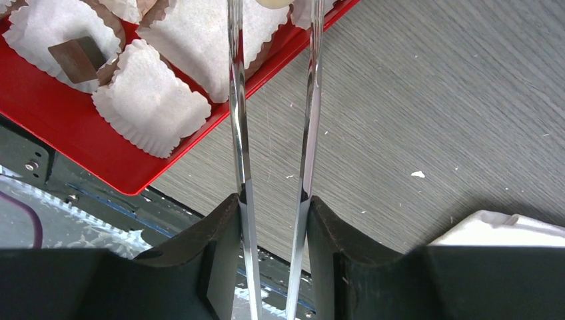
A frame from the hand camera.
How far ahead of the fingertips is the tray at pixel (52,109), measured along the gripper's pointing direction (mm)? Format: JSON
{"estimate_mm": 76}
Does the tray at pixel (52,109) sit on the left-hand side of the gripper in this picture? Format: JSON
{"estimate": true}
